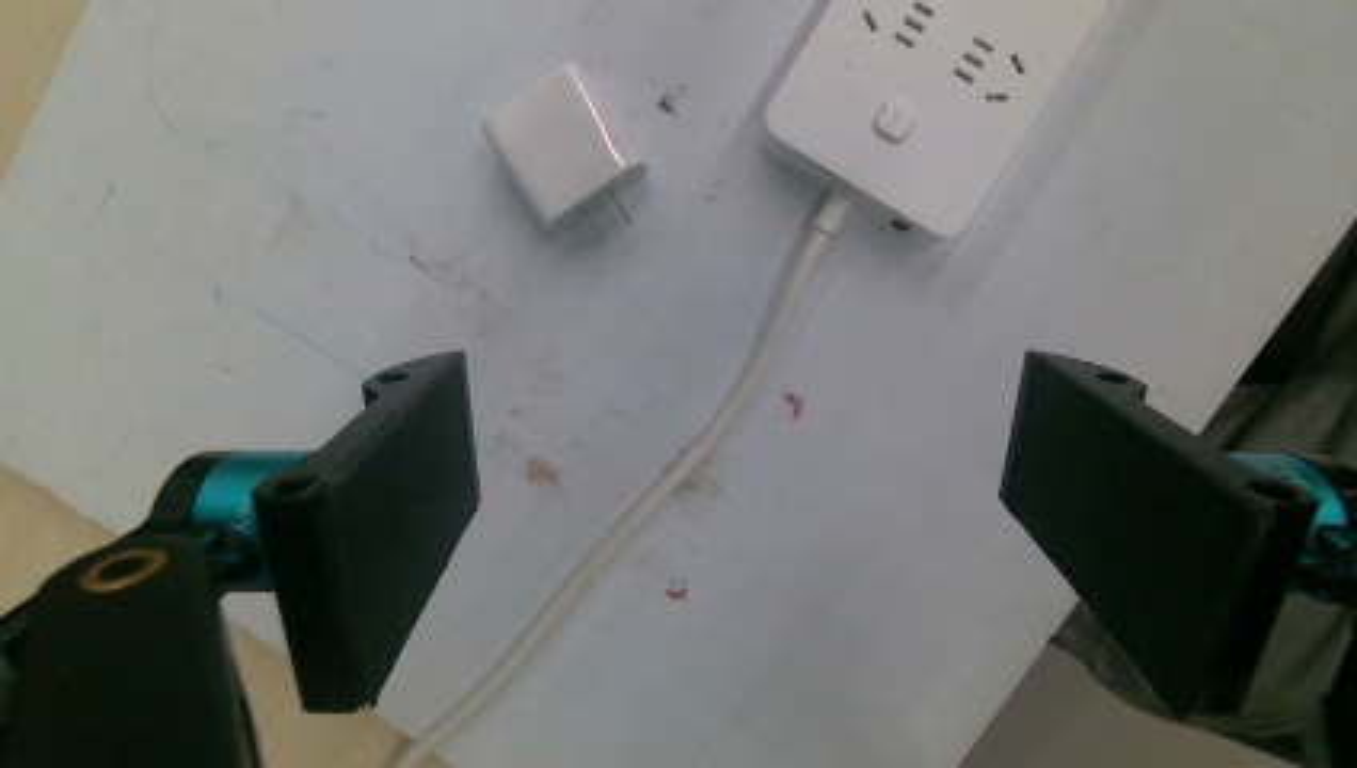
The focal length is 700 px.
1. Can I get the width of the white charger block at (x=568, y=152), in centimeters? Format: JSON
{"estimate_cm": 4.3}
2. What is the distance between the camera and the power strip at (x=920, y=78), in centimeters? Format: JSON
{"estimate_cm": 25.3}
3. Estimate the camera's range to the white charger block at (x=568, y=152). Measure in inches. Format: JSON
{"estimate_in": 10.4}
